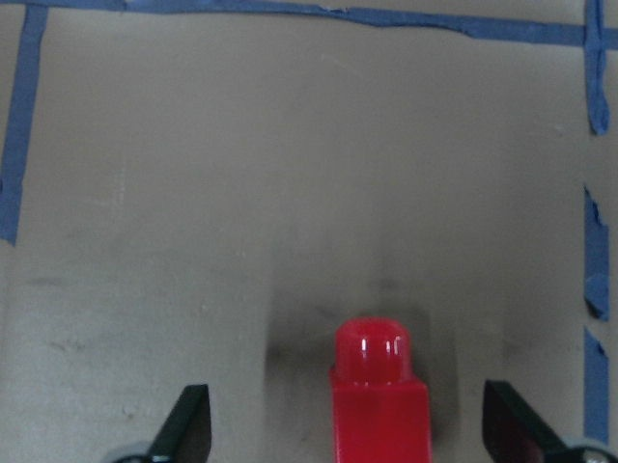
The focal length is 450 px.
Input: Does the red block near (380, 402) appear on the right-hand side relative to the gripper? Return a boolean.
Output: true
